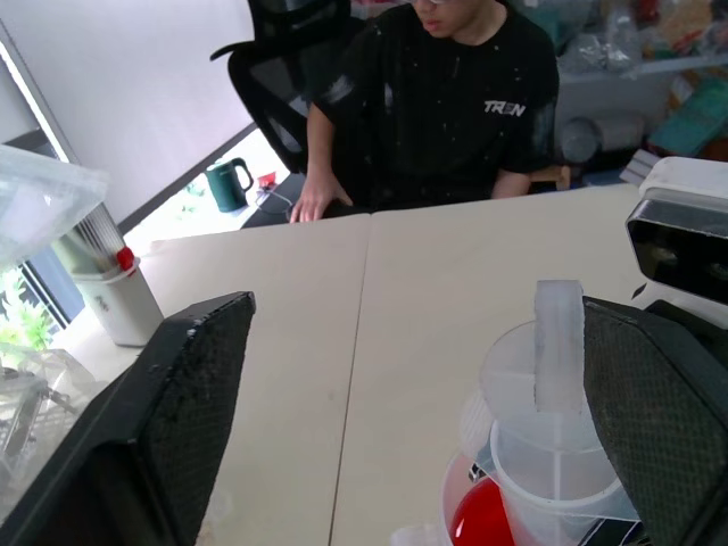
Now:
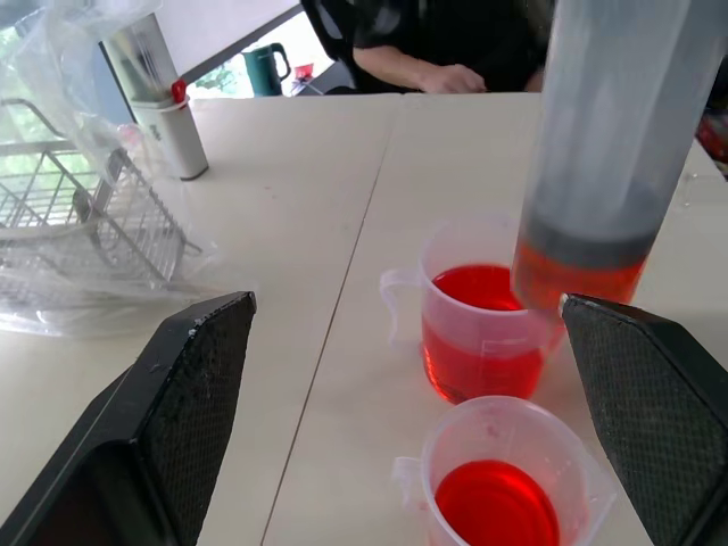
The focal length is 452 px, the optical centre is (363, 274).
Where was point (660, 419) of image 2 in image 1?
on the gripper
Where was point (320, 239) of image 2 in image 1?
[302, 417]
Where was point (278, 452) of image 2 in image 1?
out of view
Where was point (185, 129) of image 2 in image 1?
[137, 294]
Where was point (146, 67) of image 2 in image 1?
[86, 238]
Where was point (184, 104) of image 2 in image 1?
[134, 269]
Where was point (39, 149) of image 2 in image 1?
out of view
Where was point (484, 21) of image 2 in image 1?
[440, 126]
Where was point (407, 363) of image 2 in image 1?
out of view
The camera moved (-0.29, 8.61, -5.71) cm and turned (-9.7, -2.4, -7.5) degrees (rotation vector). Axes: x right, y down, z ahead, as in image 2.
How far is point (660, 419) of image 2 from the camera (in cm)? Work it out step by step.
Match in image 1: it moves with the camera, so can't triangulate
Depth: about 6.8 cm
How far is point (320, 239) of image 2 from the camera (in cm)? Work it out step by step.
Match in image 1: (302, 417)
Lens distortion: small
Without the rotation = (302, 417) rotated by (9.7, 2.4, 7.5) degrees = (311, 329)
Disparity in y = 329 - 239 = 90 px
Pixels from centre = 329 - 274 = 55 px
Depth = (focal length * move down - pixels from centre * move ahead) / disparity = (452 * 8.61 - 55 * (-5.71)) / 90 = (3891.72 - (-314.05)) / 90 = 4205.77 / 90 = 46.7 cm
